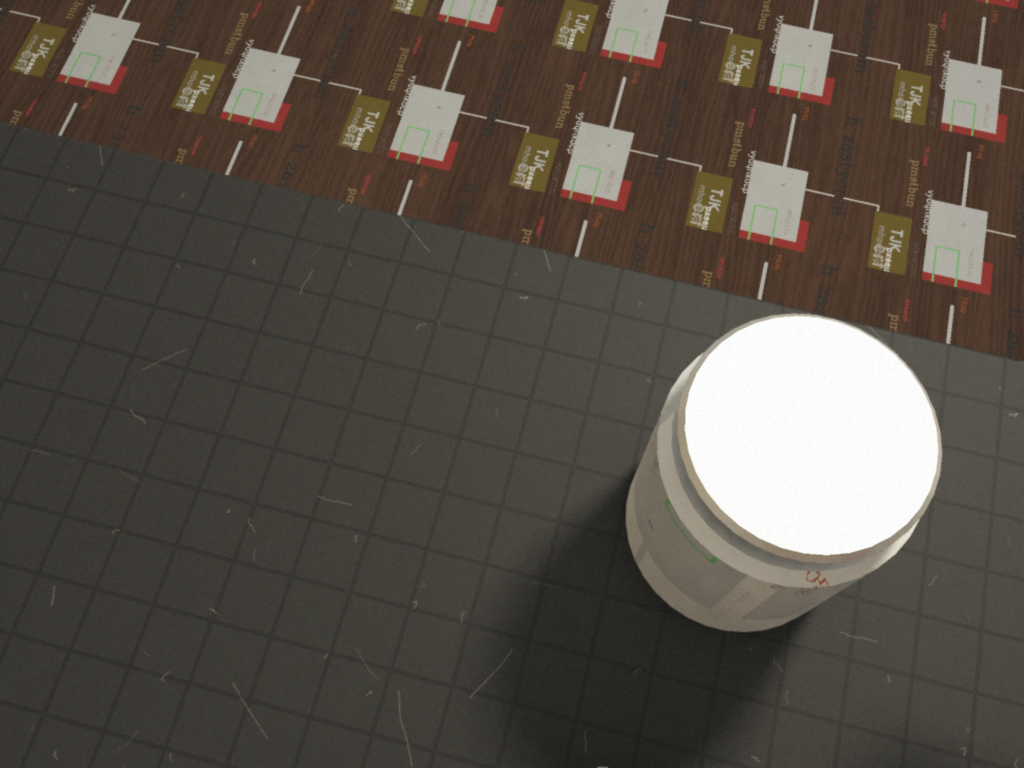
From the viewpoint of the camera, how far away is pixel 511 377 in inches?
16.47

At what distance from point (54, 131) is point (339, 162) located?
0.391m

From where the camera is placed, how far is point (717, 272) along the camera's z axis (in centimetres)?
132.5

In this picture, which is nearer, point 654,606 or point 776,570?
point 776,570

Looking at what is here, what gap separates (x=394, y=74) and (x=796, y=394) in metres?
1.243

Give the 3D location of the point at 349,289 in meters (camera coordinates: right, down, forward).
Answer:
(-0.068, -0.040, 0.433)

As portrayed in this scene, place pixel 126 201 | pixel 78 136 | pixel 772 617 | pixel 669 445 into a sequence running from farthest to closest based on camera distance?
1. pixel 78 136
2. pixel 126 201
3. pixel 772 617
4. pixel 669 445

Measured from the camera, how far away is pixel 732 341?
0.305 metres

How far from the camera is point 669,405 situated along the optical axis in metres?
0.316

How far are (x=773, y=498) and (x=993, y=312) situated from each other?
3.809 ft

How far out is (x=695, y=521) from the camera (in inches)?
11.89

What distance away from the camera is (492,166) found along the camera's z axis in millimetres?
1382

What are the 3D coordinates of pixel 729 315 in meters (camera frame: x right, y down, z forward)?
(0.091, -0.029, 0.430)

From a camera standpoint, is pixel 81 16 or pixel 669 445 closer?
pixel 669 445

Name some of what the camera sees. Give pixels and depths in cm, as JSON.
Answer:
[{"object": "jar", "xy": [781, 472], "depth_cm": 29.0}]

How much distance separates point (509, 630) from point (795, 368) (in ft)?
0.491

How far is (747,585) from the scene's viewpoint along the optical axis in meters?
0.308

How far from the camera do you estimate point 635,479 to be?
37.2cm
